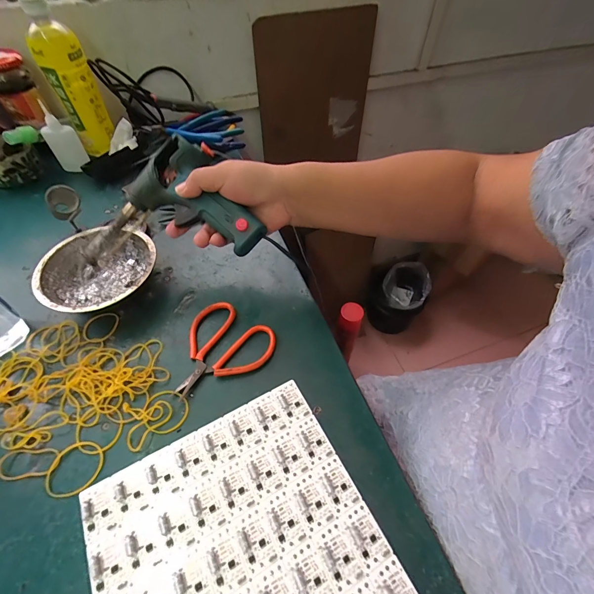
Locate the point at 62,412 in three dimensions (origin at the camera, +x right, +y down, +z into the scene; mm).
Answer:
(-221, 109, 302)

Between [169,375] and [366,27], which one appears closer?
[169,375]

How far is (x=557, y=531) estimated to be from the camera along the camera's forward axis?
6.32 inches

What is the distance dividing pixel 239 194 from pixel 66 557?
1.068 feet

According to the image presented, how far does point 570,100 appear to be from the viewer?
82.4 centimetres

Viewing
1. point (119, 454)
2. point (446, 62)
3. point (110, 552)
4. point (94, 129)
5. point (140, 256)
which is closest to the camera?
point (110, 552)

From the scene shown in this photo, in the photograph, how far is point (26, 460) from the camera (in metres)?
0.277

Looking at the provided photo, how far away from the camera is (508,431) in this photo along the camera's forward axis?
0.641ft

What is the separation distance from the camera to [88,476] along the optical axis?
27.3 centimetres

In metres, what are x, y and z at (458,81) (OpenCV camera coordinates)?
(0.333, -0.446, 0.662)

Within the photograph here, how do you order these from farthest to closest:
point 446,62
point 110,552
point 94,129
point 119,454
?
point 446,62, point 94,129, point 119,454, point 110,552

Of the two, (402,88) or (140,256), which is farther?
(402,88)

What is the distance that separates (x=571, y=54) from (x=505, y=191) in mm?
703

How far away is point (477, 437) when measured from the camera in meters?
0.262

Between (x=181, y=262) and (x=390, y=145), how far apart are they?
24.78 inches

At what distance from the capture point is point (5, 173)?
47.3 cm

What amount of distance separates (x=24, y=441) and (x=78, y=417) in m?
0.043

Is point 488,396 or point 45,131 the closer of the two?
point 488,396

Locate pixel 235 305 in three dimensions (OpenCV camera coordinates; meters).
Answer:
(-0.073, 0.010, 0.382)

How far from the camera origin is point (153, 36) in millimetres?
521

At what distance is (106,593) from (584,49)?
3.639ft

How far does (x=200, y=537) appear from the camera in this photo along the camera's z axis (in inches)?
9.79

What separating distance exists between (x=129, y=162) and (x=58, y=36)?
0.164 m
